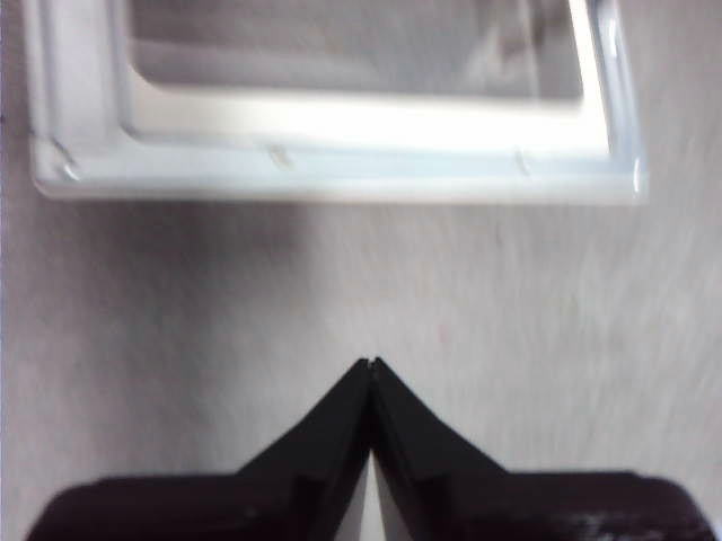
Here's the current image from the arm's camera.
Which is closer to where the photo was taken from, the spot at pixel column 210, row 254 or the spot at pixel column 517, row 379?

spot at pixel column 210, row 254

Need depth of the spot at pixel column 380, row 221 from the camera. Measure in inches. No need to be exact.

11

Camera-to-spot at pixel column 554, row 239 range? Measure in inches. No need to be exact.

12

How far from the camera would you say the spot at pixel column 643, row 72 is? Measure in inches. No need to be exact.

14

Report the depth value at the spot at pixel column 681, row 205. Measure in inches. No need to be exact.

14

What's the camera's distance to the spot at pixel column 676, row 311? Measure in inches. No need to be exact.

13

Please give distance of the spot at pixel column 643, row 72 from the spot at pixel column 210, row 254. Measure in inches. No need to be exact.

12

